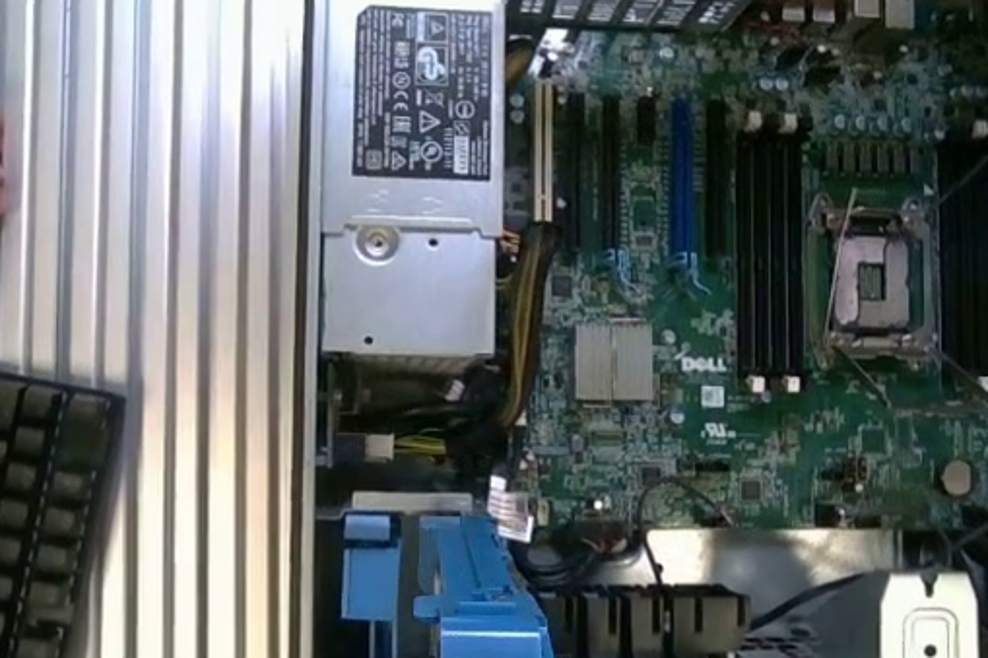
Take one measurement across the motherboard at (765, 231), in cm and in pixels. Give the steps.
Physical size ≈ 28.7 cm
Edges: (765, 28), (765, 526)
Apparent size = 526 − 28 = 498 px
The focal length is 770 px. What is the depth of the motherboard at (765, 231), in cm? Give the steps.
Distance from the camera = focal length × physical size ÷ apparent size = 770 × 28.7 ÷ 498 = 44.4 cm
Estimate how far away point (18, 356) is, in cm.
42.7
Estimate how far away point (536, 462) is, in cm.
42.1
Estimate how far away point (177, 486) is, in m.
0.433
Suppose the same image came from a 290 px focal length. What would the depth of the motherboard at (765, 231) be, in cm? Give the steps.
Distance from the camera = focal length × physical size ÷ apparent size = 290 × 28.7 ÷ 498 = 16.7 cm
